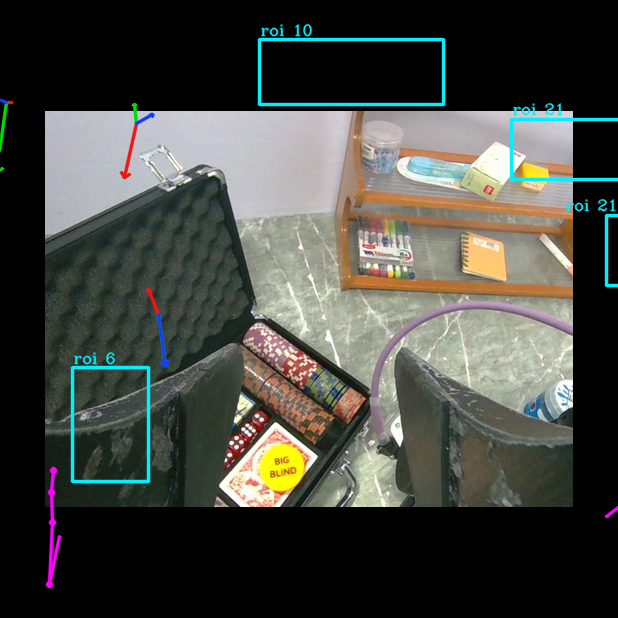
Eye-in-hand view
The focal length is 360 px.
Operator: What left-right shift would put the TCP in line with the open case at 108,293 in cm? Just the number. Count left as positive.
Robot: 20.2
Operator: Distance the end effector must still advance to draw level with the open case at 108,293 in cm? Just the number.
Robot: 13.6
